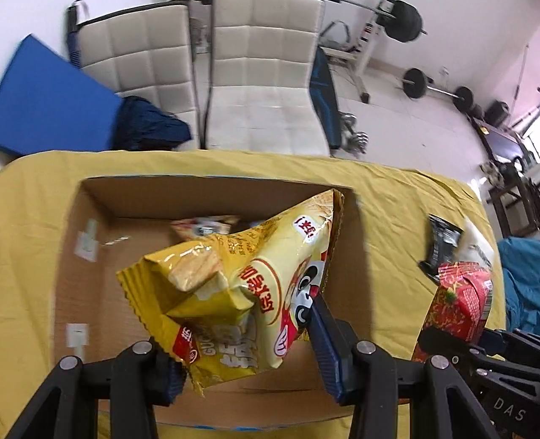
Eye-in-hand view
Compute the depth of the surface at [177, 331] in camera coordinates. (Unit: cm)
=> 7.4cm
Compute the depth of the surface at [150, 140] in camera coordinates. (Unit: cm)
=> 71.0cm
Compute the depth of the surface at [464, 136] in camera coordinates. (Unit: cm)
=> 188.3cm
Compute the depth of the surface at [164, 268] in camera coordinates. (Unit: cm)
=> 6.9cm
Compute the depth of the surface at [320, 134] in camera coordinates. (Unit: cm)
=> 88.6cm
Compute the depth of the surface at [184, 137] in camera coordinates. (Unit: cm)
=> 77.6cm
